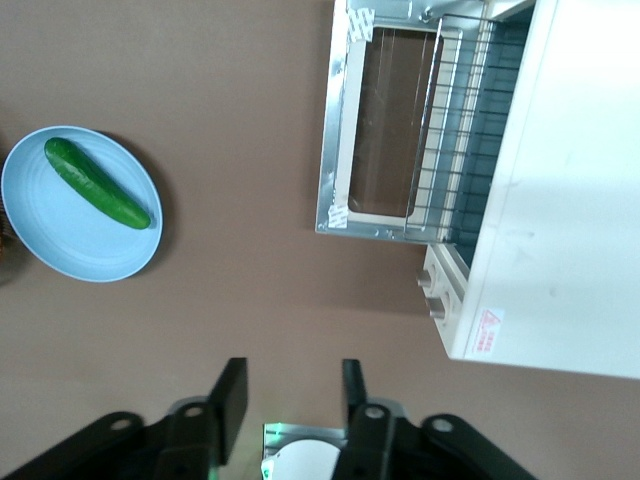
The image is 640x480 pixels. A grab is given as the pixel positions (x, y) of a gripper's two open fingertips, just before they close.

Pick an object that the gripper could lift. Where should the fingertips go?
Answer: [[74, 199], [110, 163]]

